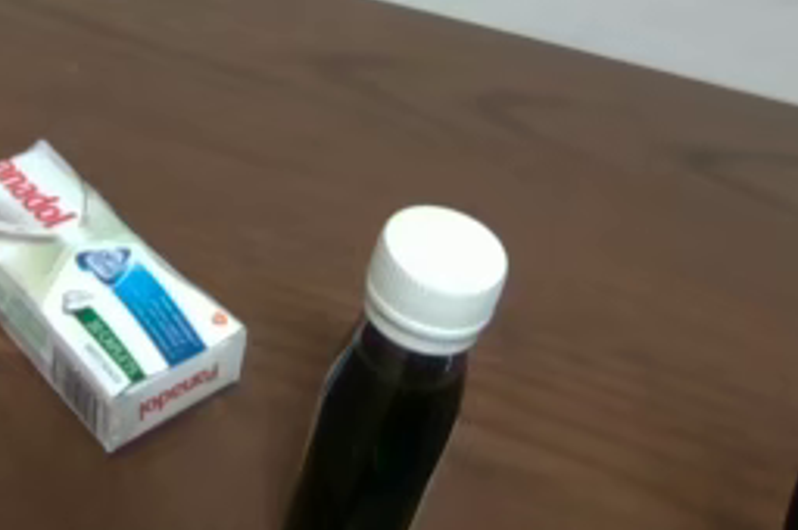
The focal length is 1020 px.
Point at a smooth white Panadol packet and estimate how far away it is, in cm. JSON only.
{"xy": [129, 338], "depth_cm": 29.5}
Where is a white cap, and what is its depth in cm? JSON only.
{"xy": [441, 257], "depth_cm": 22.2}
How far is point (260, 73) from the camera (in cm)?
51.0
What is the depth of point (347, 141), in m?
0.47
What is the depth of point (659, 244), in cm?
45.0
